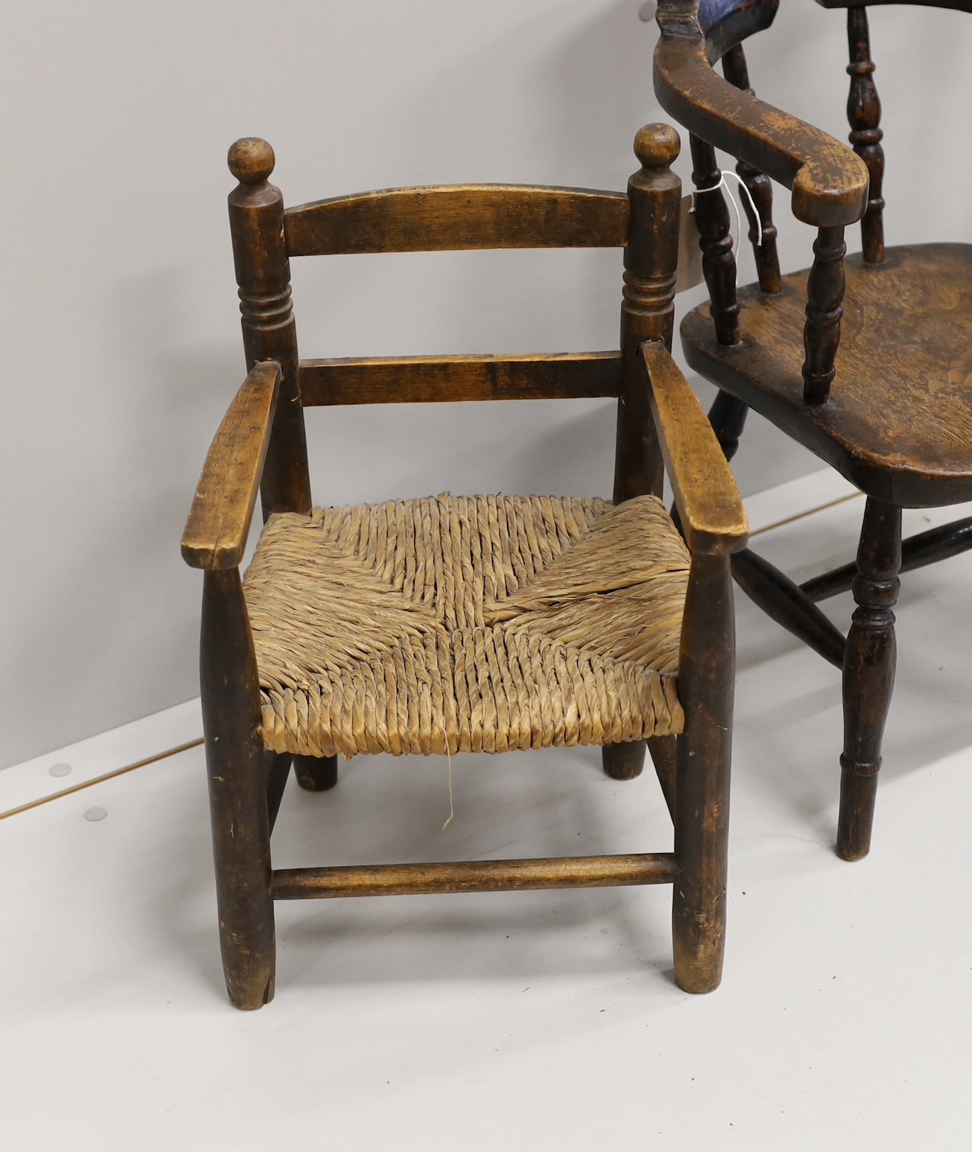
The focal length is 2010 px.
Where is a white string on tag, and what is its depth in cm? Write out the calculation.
Pixel: (733, 202)
Edges: (717, 185), (761, 246)
Span in pixels = sqrt((761 - 717)^2 + (246 - 185)^2) = 75 px
Real span ≈ 5.1 cm
Depth = focal length * real span / span in pixels = 2010 * 5.1 / 75 = 136.7 cm
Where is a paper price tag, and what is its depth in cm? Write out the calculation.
Pixel: (687, 250)
Edges: (686, 290), (687, 196)
Span in pixels = sqrt((687 - 686)^2 + (290 - 196)^2) = 94 px
Real span ≈ 7.2 cm
Depth = focal length * real span / span in pixels = 2010 * 7.2 / 94 = 154.0 cm
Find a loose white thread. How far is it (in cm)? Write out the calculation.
Pixel: (450, 788)
Edges: (447, 737), (448, 826)
Span in pixels = sqrt((448 - 447)^2 + (826 - 737)^2) = 89 px
Real span ≈ 6.3 cm
Depth = focal length * real span / span in pixels = 2010 * 6.3 / 89 = 142.3 cm
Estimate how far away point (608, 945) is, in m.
1.319
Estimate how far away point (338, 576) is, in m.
1.281
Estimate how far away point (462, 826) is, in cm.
142.0
